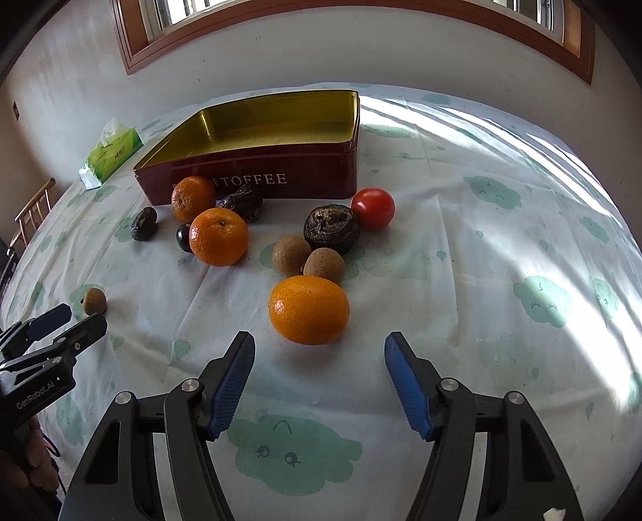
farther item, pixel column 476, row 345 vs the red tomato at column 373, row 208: The red tomato at column 373, row 208.
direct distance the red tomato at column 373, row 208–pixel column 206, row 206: 13cm.
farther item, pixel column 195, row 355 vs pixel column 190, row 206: Pixel column 190, row 206.
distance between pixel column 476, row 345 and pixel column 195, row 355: 17cm.
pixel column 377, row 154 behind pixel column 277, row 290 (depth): 11cm.
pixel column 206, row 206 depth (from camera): 18cm.
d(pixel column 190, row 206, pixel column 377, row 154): 19cm.
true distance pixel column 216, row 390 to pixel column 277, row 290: 6cm.
